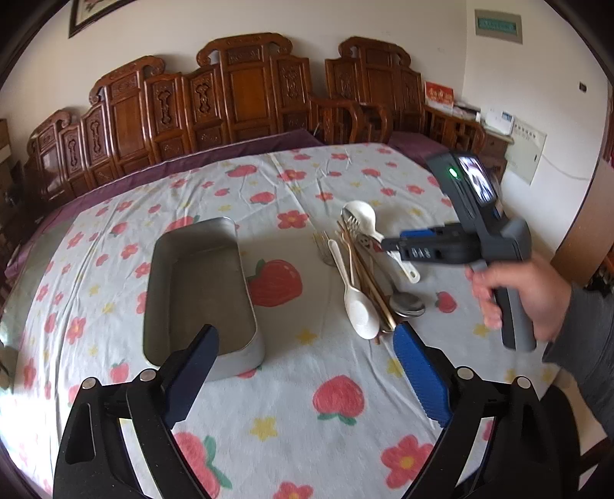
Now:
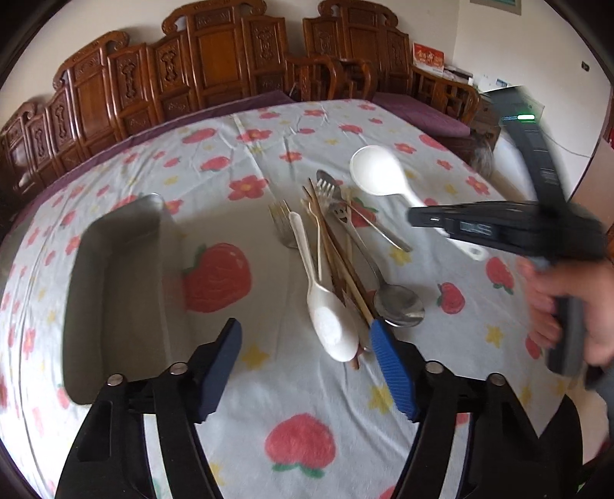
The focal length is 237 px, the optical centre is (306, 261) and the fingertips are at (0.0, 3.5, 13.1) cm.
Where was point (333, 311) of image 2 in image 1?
[362, 304]
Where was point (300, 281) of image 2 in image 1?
[338, 287]
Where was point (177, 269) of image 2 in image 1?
[244, 276]
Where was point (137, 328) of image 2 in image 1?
[208, 317]
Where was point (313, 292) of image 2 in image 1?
[348, 293]
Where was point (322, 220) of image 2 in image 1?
[353, 246]
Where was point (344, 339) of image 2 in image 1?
[369, 324]
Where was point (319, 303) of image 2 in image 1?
[352, 299]
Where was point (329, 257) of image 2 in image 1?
[358, 272]
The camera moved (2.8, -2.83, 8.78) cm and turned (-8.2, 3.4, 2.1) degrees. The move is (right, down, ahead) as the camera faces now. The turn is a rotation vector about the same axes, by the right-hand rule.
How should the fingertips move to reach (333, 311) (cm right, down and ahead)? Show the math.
Match in image 1: (362, 304)
Lens distortion: small
Corrected for the turn = (362, 304) rotated by (8.2, -3.4, -2.1) degrees = (347, 268)
Disparity in y = 268 − 311 = -43 px
Pixels from centre = 268 − 261 = 7 px
Depth = (focal length × move down − pixels from centre × move ahead) / disparity = (237 × (-2.83) − 7 × 8.78) / (-43) = (-670.71 − 61.46) / (-43) = -732.17 / (-43) = 17.0 cm
Right of the camera = (x − centre x) × depth / focal length = (333 − 306) × 17.0 / 237 = 1.9 cm
Down from the camera = (y − centre y) × depth / focal length = (311 − 261) × 17.0 / 237 = 3.6 cm
From the fingertips = (right, down, depth) − fingertips = (1.9, 3.6, 17.0) − (0.0, 3.5, 13.1) = (1.9, 0.1, 3.9) cm
Would closing now pinch that exact spot? no
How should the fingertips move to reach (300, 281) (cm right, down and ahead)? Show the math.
Match in image 1: (338, 287)
Lens distortion: small
Corrected for the turn = (338, 287) rotated by (8.2, -3.4, -2.1) degrees = (324, 252)
Disparity in y = 252 − 281 = -29 px
Pixels from centre = 252 − 261 = -9 px
Depth = (focal length × move down − pixels from centre × move ahead) / disparity = (237 × (-2.83) − (-9) × 8.78) / (-29) = (-670.71 − (-79.02)) / (-29) = -591.69 / (-29) = 20.4 cm
Right of the camera = (x − centre x) × depth / focal length = (300 − 306) × 20.4 / 237 = -0.5 cm
Down from the camera = (y − centre y) × depth / focal length = (281 − 261) × 20.4 / 237 = 1.7 cm
From the fingertips = (right, down, depth) − fingertips = (-0.5, 1.7, 20.4) − (0.0, 3.5, 13.1) = (-0.5, -1.8, 7.3) cm
Would closing now pinch that exact spot? no
